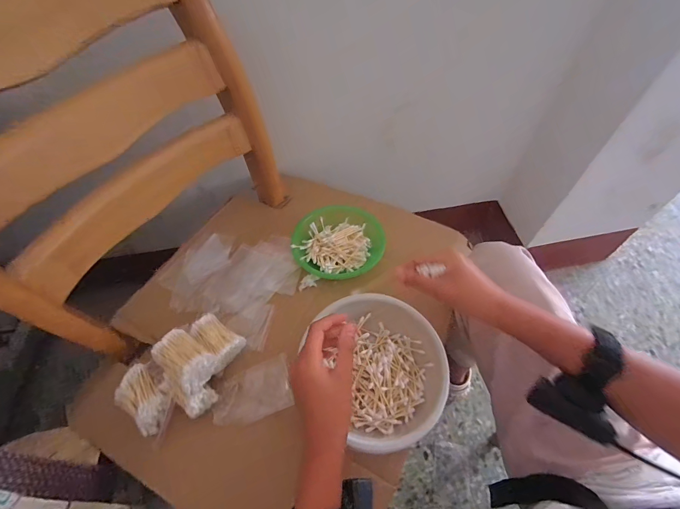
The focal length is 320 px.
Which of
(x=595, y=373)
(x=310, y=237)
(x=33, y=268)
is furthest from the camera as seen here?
(x=310, y=237)

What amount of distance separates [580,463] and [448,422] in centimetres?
44.9

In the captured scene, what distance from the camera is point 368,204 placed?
0.710 m

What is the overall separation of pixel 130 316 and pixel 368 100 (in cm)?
65.5

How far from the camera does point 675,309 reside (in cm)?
95.0

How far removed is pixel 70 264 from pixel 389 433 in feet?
1.521

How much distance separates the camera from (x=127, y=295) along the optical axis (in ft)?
1.802

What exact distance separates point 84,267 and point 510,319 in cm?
53.1

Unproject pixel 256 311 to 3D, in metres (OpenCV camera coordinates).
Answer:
(-0.137, 0.095, 0.527)

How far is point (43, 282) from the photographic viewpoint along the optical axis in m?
0.384

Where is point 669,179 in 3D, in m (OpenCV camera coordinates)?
(0.805, -0.184, 0.781)

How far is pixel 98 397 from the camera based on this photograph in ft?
1.556

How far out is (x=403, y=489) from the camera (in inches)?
29.35

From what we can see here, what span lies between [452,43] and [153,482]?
94.0 cm

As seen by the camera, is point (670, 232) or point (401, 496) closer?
point (401, 496)

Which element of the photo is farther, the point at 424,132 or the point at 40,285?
the point at 424,132

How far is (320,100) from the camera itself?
0.769 meters

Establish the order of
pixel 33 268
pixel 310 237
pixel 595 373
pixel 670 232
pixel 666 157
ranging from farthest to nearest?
pixel 670 232 > pixel 666 157 > pixel 310 237 > pixel 33 268 > pixel 595 373

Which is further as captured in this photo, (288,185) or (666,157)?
(666,157)

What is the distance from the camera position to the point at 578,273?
1.029 m

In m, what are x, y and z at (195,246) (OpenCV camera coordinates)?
(-0.274, -0.016, 0.605)

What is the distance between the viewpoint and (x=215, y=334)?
0.466 m

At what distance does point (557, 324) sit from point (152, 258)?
2.095ft
